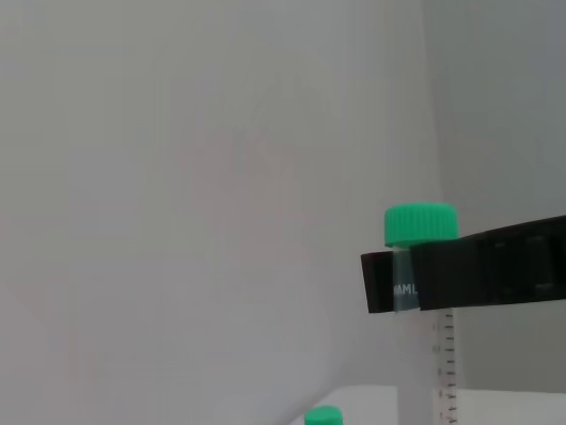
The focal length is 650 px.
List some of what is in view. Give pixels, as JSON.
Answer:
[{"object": "cap", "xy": [421, 226]}]

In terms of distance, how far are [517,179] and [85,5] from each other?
0.747 metres

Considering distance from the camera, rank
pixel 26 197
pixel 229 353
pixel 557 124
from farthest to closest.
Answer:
pixel 557 124, pixel 229 353, pixel 26 197

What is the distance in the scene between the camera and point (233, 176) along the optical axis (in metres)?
0.644

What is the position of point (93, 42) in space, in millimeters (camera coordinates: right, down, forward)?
(-149, -134, 508)

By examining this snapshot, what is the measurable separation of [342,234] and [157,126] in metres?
0.331

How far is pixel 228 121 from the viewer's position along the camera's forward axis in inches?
25.24

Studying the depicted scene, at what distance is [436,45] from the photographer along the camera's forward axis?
1077mm

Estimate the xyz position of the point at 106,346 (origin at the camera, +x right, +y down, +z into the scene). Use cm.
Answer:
(-13.5, 10.3, 49.9)

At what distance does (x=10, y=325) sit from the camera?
0.434 metres

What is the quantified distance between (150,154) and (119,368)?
0.177 metres

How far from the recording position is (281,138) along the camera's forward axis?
719mm

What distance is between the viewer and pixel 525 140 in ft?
3.338

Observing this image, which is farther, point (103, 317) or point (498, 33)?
point (498, 33)

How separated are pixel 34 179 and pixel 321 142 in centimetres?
40.7

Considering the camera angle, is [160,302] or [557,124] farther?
[557,124]

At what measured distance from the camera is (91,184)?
19.57 inches

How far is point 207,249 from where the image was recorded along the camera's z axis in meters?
0.604
